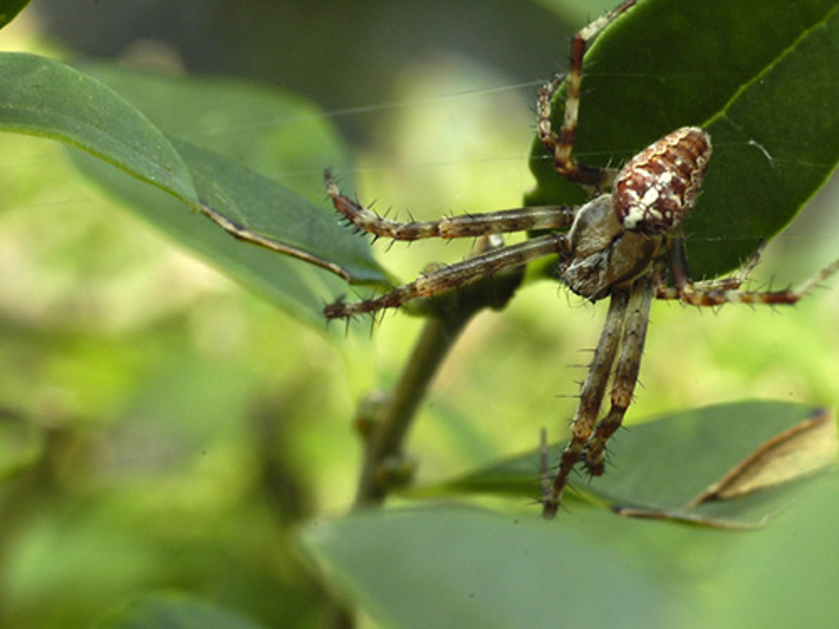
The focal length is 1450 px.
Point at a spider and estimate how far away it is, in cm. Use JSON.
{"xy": [591, 255], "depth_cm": 8.7}
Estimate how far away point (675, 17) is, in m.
0.06
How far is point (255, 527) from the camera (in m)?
0.11
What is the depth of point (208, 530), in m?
0.11
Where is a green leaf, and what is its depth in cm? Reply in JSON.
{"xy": [682, 462], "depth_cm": 7.1}
